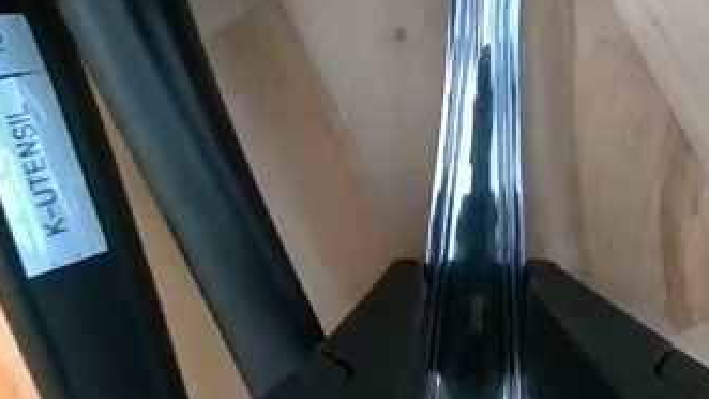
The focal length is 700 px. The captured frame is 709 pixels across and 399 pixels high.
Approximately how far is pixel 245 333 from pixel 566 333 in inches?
1.77

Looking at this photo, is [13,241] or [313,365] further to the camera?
[13,241]

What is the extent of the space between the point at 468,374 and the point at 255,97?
0.058 m

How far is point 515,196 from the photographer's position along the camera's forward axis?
109 millimetres

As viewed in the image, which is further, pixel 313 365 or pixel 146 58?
pixel 146 58

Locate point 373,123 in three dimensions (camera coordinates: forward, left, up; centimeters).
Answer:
(11.5, -0.3, 1.3)

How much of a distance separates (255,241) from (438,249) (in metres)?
0.029

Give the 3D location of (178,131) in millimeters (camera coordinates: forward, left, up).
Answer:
(98, 24, 9)

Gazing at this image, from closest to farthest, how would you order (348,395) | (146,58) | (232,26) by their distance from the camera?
(348,395) → (146,58) → (232,26)

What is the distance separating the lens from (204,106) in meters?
0.100

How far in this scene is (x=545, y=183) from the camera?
0.353ft

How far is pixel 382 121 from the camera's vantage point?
114 millimetres

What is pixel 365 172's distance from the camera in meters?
0.116

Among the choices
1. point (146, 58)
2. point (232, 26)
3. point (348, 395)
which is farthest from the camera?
point (232, 26)

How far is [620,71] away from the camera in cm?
10.1

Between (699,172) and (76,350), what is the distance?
0.317 ft

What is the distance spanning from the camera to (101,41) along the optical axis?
98mm

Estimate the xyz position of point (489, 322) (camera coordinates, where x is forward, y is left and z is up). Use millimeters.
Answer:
(108, -21, -19)

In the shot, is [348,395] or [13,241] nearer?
[348,395]

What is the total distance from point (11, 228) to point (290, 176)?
0.043 m

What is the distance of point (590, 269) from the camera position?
0.105 meters

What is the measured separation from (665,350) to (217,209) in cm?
6.0

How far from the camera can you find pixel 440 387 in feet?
0.356
